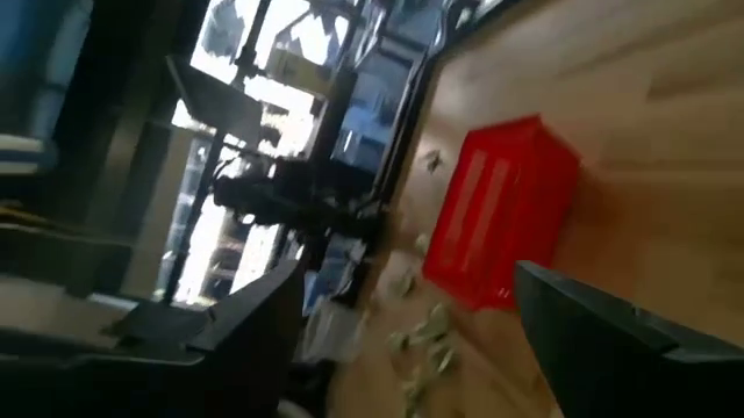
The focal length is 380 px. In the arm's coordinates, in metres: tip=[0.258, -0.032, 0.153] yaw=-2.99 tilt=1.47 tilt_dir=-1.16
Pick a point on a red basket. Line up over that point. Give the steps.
Red basket: pixel (507, 202)
Going straight down, the gripper lands: right of the picture
Gap right in the picture ≈ -0.045 m
Gap up in the picture ≈ 0.156 m
Picture right, in the arm's axes = (cos(yaw), sin(yaw)) = (cos(-2.99), sin(-2.99)) = (-0.989, -0.151)
Picture up, in the arm's axes = (-sin(yaw), cos(yaw)) = (0.151, -0.989)
Move = gap right · picture right + gap up · picture up = -0.045 · (-0.989, -0.151) + 0.156 · (0.151, -0.989) = (0.068, -0.147) m
Goal = tip + move = (0.258, -0.032) + (0.068, -0.147) = (0.326, -0.179) m
Length of the move = √(0.068² + (-0.147)²) = 0.162 m
Lined up already (within 0.02 m)? 0.162 ≥ 0.02, so no
